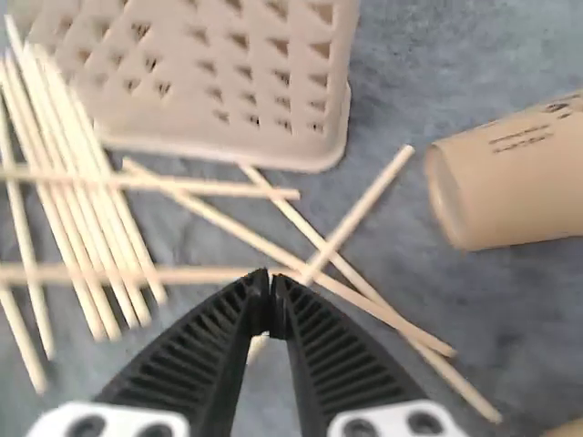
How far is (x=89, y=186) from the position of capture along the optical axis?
0.227 meters

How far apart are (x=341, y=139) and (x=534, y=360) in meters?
0.143

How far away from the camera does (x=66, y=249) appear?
21.3cm

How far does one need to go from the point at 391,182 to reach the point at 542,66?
0.128 meters

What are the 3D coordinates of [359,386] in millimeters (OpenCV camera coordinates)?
(12, 34, 84)

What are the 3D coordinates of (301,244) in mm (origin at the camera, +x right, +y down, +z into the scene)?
(1, 13, 214)

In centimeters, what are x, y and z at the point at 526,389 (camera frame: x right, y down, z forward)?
(10.1, 7.6, 18.4)

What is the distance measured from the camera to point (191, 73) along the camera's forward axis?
0.570 ft

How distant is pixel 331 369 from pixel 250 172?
0.154 m

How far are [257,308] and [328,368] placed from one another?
0.033m

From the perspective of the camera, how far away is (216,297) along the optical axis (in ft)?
0.373

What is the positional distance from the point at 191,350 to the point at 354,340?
0.039 m

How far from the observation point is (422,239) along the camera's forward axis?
21.3cm

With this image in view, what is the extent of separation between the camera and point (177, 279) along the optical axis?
20.7 cm

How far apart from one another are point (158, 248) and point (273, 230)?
0.199ft

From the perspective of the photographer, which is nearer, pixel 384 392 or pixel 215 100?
pixel 384 392

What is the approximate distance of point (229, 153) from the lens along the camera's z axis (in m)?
0.225

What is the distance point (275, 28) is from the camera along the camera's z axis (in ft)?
0.480

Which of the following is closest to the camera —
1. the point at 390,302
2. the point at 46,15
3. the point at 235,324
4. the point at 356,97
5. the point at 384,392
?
the point at 384,392

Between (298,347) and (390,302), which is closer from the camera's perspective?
(298,347)

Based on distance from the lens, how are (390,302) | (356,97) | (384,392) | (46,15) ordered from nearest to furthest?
(384,392), (46,15), (390,302), (356,97)

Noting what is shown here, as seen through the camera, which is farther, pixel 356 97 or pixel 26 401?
pixel 356 97

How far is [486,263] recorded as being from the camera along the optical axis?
20.7cm
